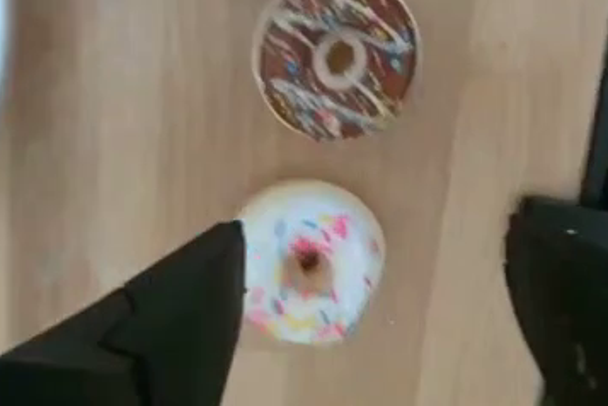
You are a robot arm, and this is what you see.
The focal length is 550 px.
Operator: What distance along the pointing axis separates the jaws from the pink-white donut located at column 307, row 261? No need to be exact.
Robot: Roughly 5 cm ahead of the tips.
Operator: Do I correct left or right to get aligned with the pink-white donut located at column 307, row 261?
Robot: Hmm, left.
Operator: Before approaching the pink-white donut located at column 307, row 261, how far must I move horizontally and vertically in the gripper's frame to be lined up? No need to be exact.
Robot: Move 1 cm left and 4 cm down.
